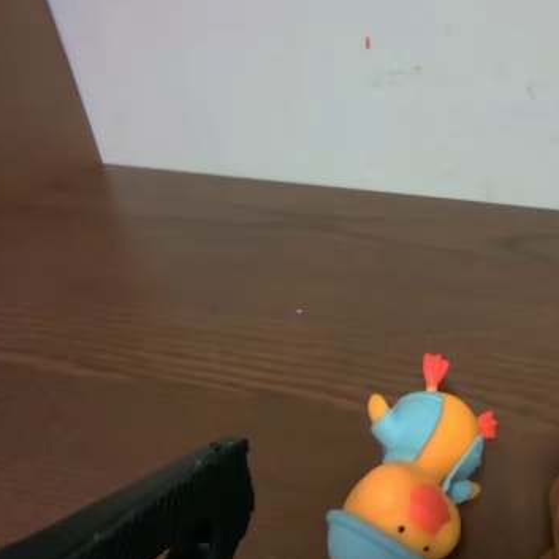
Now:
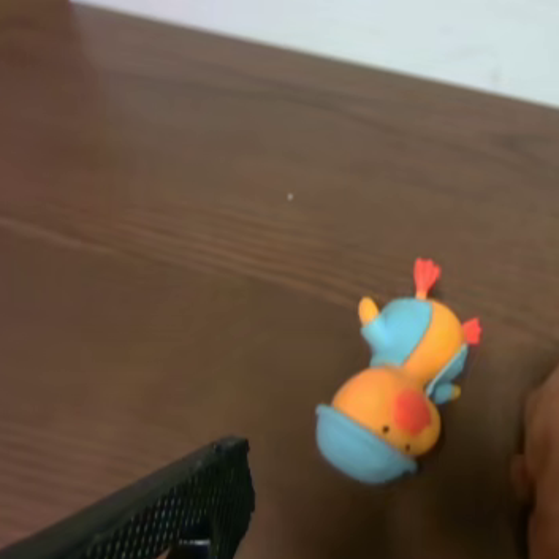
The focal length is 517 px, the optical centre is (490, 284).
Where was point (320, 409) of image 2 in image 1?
[331, 514]
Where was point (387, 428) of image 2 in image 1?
[402, 528]
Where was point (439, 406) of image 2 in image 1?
[458, 505]
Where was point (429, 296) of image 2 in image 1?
[440, 390]
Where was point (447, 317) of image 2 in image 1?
[459, 408]
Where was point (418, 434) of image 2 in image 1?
[437, 533]
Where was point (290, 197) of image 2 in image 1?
[299, 311]
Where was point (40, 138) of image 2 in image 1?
[64, 280]
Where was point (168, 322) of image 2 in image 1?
[175, 442]
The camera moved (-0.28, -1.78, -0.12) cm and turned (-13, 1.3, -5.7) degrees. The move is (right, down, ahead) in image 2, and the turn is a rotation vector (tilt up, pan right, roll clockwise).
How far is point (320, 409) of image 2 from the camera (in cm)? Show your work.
In image 1: (331, 514)
Lens distortion: small
Corrected for the turn = (331, 514) rotated by (13, -1.3, 5.7) degrees = (314, 370)
Shift in y = 370 - 409 = -39 px
Pixels from centre = 370 - 284 = 86 px
Depth = (focal length * move down - pixels from centre * move ahead) / shift = (517 * (-1.78) - 86 * (-0.12)) / (-39) = (-920.26 - (-10.32)) / (-39) = -909.94 / (-39) = 23.3 cm
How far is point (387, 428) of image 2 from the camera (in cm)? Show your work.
In image 1: (402, 528)
Lens distortion: small
Corrected for the turn = (402, 528) rotated by (13, -1.3, 5.7) degrees = (380, 388)
Shift in y = 388 - 428 = -40 px
Pixels from centre = 388 - 284 = 104 px
Depth = (focal length * move down - pixels from centre * move ahead) / shift = (517 * (-1.78) - 104 * (-0.12)) / (-40) = (-920.26 - (-12.48)) / (-40) = -907.78 / (-40) = 22.7 cm
